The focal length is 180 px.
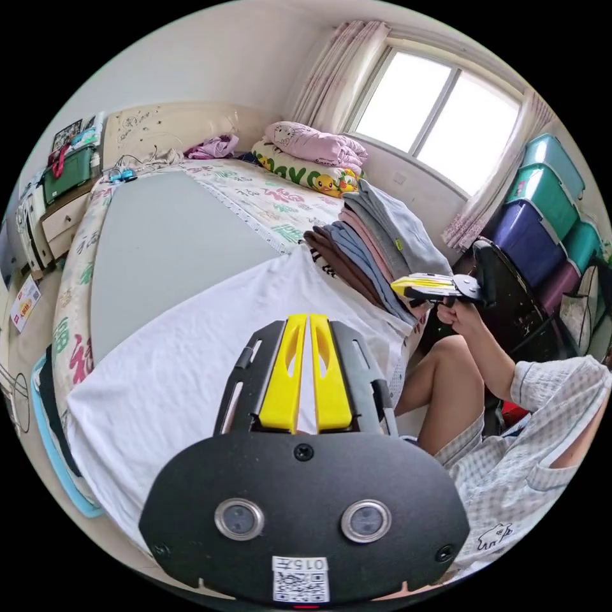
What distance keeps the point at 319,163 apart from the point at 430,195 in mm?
990

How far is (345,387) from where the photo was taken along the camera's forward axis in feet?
0.238

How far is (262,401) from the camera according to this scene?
6.7cm

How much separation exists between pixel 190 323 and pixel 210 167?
1.424 m

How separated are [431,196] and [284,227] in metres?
1.472

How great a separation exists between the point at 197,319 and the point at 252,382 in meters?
0.258

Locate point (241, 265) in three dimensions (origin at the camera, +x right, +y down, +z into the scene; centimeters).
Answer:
(-15.2, -10.9, 39.1)

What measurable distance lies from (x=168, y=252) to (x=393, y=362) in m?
0.581

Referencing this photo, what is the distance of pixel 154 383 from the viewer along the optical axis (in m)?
0.169

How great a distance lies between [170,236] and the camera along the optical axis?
380 mm

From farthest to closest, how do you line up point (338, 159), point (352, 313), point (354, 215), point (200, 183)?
point (338, 159) → point (200, 183) → point (354, 215) → point (352, 313)

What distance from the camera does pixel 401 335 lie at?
0.403 metres

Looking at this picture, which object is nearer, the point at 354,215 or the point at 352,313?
the point at 352,313

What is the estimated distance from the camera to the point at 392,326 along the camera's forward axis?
404mm

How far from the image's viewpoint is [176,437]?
0.146m

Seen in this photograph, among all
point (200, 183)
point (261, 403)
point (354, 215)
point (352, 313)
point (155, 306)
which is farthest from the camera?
point (200, 183)

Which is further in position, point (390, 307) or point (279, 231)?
point (279, 231)

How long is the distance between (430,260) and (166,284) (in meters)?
0.650

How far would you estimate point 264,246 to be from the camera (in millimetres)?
467

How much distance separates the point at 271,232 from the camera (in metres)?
0.530

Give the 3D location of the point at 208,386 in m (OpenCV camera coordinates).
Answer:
(-0.134, 0.099, 0.209)

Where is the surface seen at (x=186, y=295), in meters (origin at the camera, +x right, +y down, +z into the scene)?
(-0.230, -0.032, 0.294)

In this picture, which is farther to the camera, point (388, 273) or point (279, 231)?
point (279, 231)
